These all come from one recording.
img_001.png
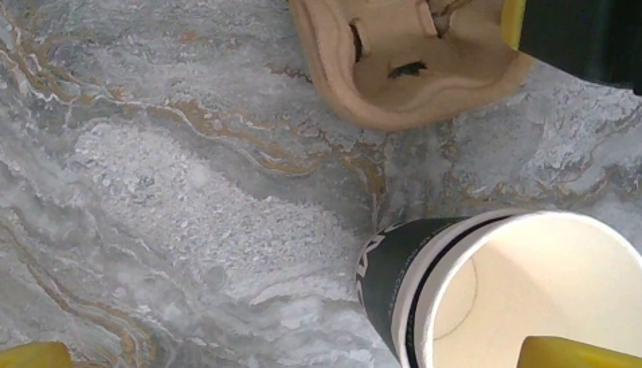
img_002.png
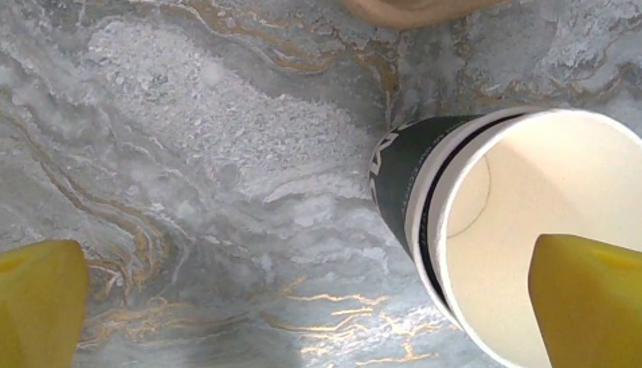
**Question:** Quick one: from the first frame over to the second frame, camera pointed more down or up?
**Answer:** down

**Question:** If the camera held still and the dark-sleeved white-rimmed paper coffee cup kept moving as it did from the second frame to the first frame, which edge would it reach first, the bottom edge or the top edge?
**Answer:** the bottom edge

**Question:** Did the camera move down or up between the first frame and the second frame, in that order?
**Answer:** down

